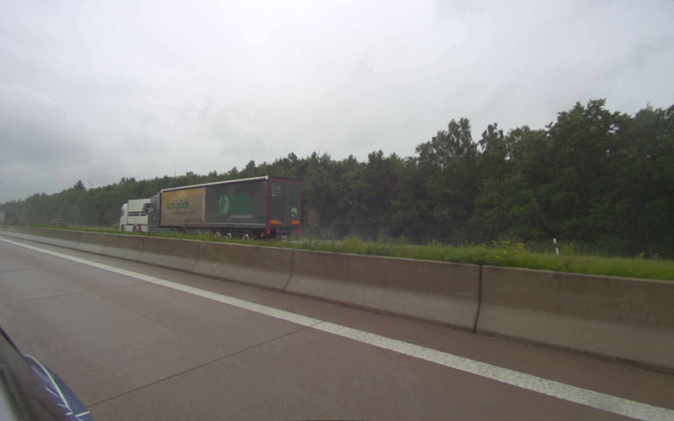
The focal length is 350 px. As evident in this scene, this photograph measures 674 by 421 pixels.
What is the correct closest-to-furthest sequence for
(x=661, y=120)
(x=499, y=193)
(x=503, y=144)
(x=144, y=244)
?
(x=144, y=244), (x=661, y=120), (x=499, y=193), (x=503, y=144)

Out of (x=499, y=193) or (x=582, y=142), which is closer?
(x=582, y=142)

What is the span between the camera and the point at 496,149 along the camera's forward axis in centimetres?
5215

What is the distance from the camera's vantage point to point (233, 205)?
21643 millimetres

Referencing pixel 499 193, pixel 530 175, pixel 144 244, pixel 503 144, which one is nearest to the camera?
pixel 144 244

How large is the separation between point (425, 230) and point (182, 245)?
46.8m

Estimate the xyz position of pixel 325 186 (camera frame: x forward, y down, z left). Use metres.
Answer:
(19.83, -1.25, 0.33)

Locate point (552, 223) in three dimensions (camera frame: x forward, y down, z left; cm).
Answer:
(3971, 154, -2504)

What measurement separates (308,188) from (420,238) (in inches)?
1485

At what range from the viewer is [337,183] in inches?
774

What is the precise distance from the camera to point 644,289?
344 cm

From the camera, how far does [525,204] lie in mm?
40434

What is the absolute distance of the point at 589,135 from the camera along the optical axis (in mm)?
36915

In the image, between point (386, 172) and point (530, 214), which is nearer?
point (530, 214)

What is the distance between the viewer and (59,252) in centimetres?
1531

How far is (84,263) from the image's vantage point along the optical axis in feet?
37.4

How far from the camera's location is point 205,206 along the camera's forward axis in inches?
943

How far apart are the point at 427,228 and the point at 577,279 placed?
1975 inches

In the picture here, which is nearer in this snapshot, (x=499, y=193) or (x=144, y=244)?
(x=144, y=244)

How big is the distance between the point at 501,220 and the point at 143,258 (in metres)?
41.6

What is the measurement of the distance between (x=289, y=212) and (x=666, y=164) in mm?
35243

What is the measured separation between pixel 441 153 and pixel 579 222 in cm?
2183

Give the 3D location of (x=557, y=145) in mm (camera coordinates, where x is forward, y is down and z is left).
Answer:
(42306, -7510, -27306)
